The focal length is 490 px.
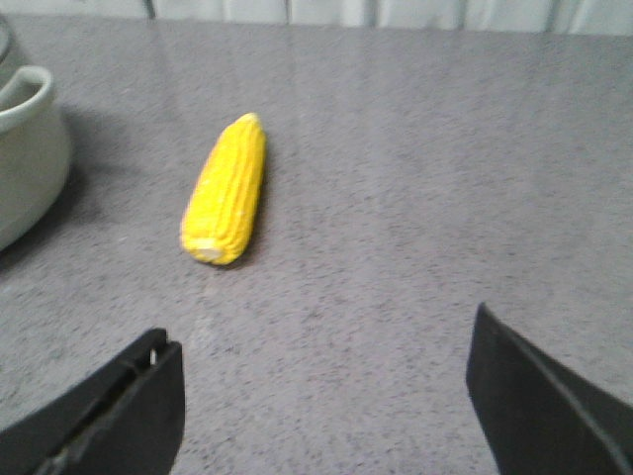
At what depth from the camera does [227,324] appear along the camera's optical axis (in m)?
0.35

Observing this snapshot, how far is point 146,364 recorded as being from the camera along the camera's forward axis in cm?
9.6

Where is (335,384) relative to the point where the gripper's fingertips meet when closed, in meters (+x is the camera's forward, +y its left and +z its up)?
(0.199, -0.011, -0.070)

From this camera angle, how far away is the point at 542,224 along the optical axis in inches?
16.37

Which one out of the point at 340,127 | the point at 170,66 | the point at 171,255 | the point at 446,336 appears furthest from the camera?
the point at 170,66

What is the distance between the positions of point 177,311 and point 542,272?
27.8 centimetres

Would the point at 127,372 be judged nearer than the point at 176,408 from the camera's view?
Yes

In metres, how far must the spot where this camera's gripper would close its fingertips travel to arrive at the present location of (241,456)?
0.20

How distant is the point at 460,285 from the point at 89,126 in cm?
40.2

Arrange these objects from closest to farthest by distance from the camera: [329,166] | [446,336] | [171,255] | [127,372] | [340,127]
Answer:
[127,372] → [446,336] → [171,255] → [329,166] → [340,127]

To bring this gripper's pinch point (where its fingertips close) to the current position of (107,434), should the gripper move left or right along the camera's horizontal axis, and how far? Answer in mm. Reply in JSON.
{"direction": "left", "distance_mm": 37}

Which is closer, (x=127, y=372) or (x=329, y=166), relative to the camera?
(x=127, y=372)

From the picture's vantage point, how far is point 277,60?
2.017ft

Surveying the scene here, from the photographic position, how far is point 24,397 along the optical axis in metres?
0.31

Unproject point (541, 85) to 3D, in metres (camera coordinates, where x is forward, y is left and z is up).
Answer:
(0.574, -0.267, 0.164)

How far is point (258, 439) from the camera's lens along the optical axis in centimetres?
29.1

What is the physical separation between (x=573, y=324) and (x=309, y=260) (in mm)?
196

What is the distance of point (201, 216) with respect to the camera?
1.184 feet

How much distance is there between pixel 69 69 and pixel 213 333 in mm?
428

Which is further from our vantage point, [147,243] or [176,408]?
[147,243]

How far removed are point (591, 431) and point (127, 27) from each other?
74.1 cm

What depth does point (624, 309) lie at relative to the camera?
0.36 m

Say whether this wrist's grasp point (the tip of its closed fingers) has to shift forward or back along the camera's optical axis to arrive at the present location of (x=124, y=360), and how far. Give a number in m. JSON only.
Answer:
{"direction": "back", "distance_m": 0.021}

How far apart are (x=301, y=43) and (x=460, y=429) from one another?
0.52 m

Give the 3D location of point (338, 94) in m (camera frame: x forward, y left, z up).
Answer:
(0.561, -0.029, 0.151)

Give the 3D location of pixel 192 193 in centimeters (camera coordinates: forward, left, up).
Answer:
(44.1, 11.0, 2.9)

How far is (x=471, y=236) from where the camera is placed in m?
0.41
